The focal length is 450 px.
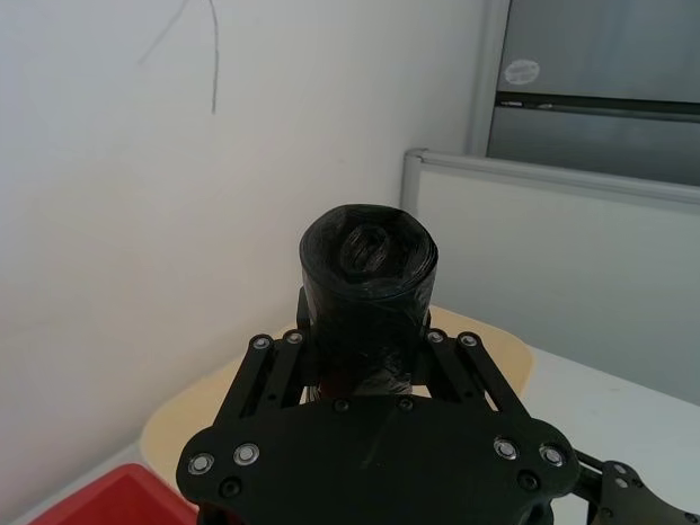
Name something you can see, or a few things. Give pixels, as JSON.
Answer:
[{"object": "garbage bag", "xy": [369, 279]}]

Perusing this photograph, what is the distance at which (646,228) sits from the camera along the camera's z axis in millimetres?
623

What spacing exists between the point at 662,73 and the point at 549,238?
443 mm

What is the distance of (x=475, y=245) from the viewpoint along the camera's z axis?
0.780 metres

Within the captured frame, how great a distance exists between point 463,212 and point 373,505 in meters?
0.722

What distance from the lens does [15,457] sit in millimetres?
358

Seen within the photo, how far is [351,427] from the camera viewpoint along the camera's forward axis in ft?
0.363

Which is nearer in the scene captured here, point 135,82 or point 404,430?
point 404,430

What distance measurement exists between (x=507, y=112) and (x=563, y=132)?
0.131m

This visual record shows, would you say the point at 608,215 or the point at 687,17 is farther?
the point at 687,17

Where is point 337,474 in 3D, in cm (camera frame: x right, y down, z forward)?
(-0.3, 4.7, 9.8)

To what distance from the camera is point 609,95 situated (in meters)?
0.894

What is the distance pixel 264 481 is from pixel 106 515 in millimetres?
295

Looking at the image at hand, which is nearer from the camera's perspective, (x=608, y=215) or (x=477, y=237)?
(x=608, y=215)

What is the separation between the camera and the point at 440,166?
2.542ft

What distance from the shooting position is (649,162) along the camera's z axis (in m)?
0.885

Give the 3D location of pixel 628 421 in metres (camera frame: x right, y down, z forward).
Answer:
(0.358, 0.205, 0.565)

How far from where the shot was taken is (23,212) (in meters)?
0.326
